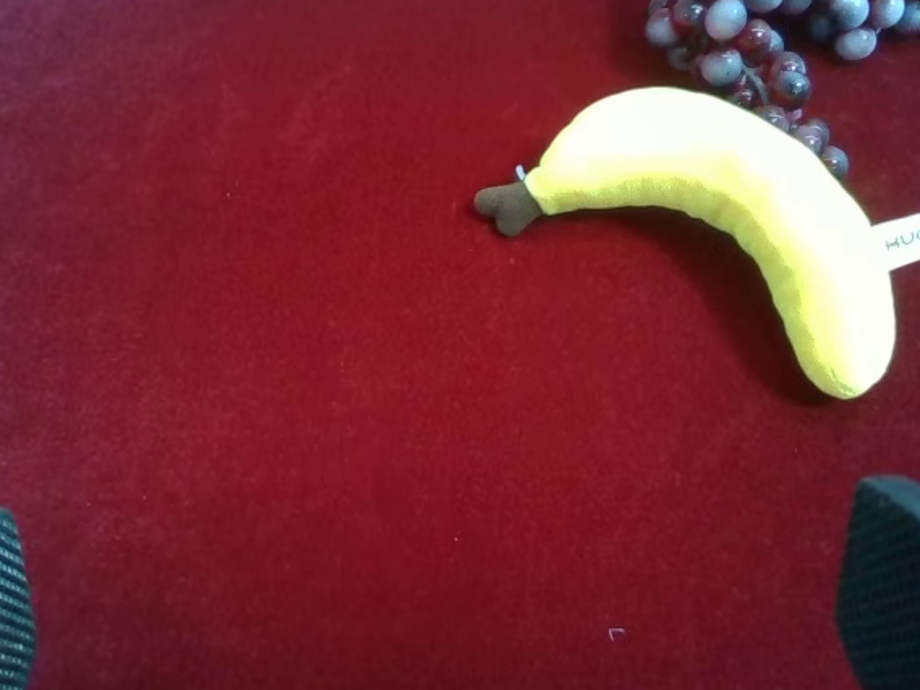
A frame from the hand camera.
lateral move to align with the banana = 110 millimetres right
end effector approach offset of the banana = 314 millimetres
